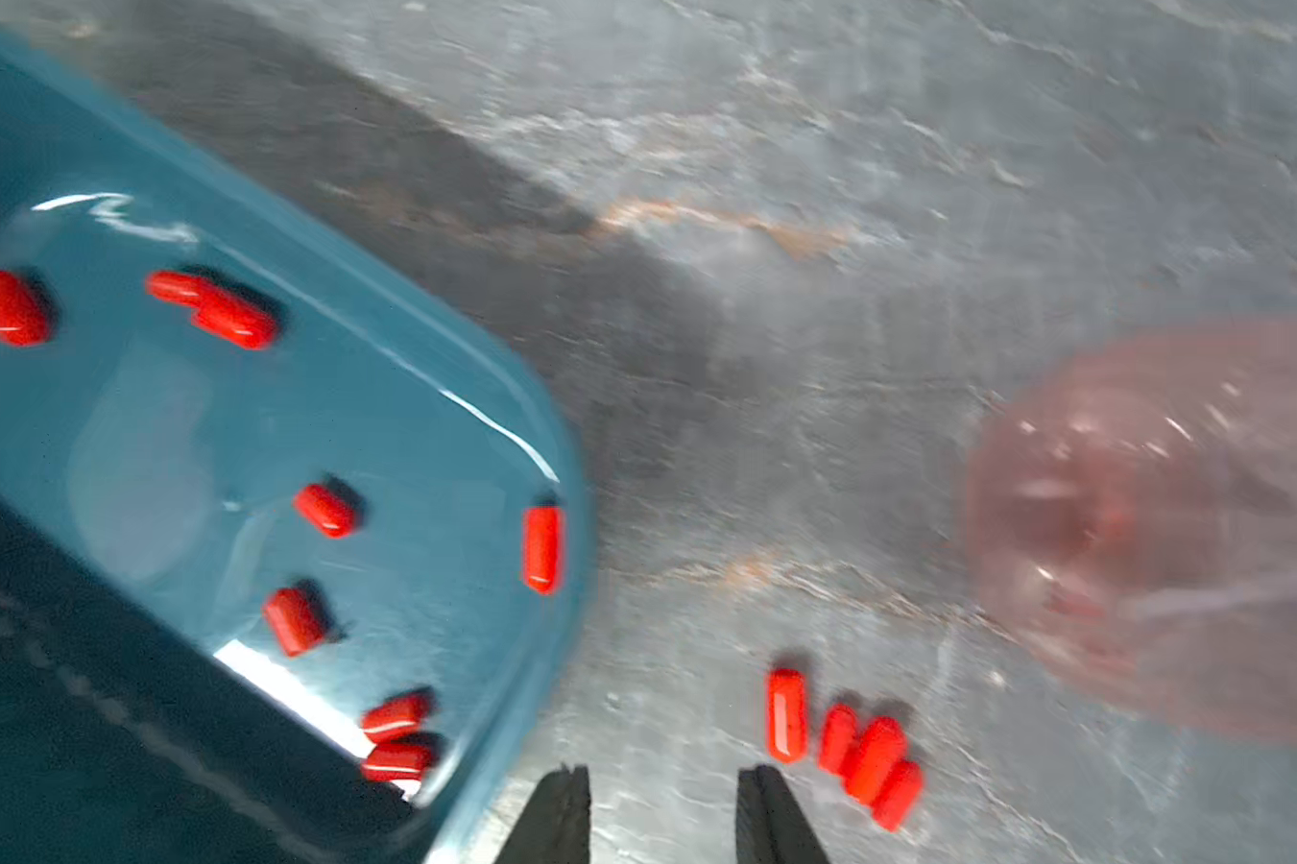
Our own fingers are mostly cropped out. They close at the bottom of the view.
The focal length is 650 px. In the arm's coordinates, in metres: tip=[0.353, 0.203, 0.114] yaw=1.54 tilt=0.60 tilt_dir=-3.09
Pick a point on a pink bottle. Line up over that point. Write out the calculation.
Pink bottle: at (1280, 521)
Spot straight below the gripper: (683, 681)
Gap right in the picture ~ 0.174 m
Gap up in the picture ~ 0.046 m
Picture right, in the arm's axes = (cos(yaw), sin(yaw)) = (cos(1.54), sin(1.54)) = (0.031, 1.000)
Picture up, in the arm's axes = (-sin(yaw), cos(yaw)) = (-1.000, 0.031)
Move = gap right * picture right + gap up * picture up = 0.174 * (0.031, 1.000) + 0.046 * (-1.000, 0.031) = (-0.041, 0.175) m
Target = tip + move = (0.353, 0.203) + (-0.041, 0.175) = (0.312, 0.378) m
Length of the move = sqrt((-0.041)**2 + 0.175**2) = 0.180 m
Lined up to begin with (within 0.02 m)? 0.180 >= 0.02, so no
